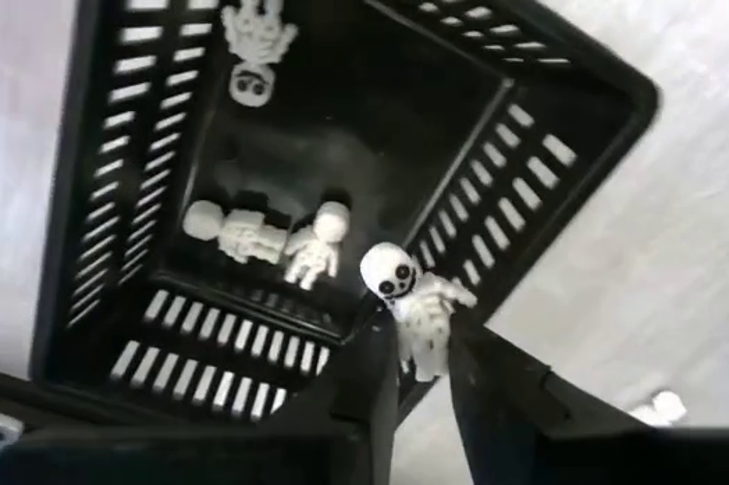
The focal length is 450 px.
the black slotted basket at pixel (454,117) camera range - 5.7 inches
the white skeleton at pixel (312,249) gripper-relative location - 1.4 inches to the left, 0.1 inches up, 2.2 inches forward
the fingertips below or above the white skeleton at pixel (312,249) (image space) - below
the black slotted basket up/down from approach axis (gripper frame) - 1.9 inches up
